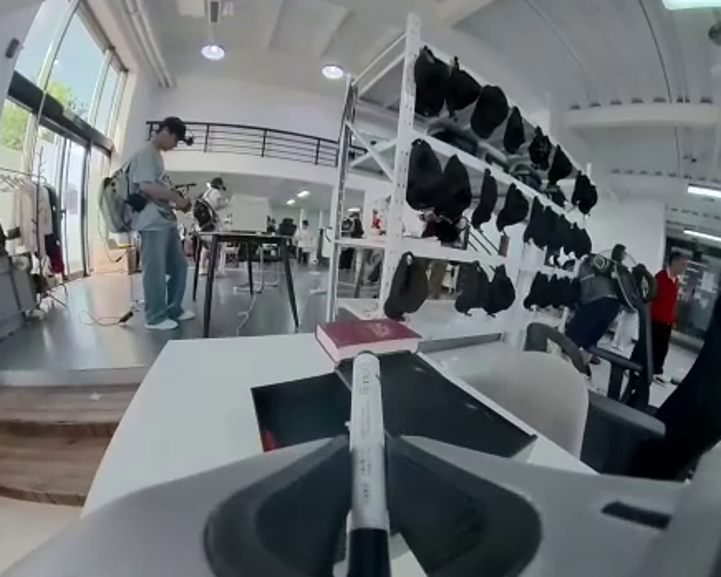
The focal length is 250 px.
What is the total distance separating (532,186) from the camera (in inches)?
57.40

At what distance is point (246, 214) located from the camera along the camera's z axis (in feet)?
5.443

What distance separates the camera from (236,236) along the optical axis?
1590 millimetres

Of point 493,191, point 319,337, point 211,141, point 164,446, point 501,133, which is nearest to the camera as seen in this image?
point 164,446

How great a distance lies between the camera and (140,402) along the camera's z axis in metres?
0.290

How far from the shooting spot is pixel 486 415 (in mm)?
250

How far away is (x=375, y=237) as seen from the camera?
1.023 metres

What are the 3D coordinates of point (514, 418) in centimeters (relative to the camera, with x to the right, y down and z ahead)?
(26.1, 21.4, 34.5)

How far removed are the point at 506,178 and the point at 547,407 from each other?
3.476 ft

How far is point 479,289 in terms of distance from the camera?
1056 mm

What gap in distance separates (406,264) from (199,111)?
5706mm

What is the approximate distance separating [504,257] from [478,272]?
0.904ft

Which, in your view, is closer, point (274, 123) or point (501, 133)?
point (501, 133)

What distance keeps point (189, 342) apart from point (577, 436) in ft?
2.985

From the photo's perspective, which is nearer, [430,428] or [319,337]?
[430,428]

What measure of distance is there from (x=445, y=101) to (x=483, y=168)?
0.334 m

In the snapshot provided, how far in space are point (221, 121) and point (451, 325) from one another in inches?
227.16

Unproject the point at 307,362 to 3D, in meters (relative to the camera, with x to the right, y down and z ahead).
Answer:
(-0.110, 0.151, 0.493)

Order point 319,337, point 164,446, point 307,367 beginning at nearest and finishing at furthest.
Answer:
point 164,446 → point 307,367 → point 319,337

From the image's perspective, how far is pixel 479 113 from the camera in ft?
3.065

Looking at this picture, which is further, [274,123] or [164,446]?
[274,123]

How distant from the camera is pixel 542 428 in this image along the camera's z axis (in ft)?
1.530

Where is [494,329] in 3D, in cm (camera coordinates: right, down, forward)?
(75.4, 21.6, 128.6)
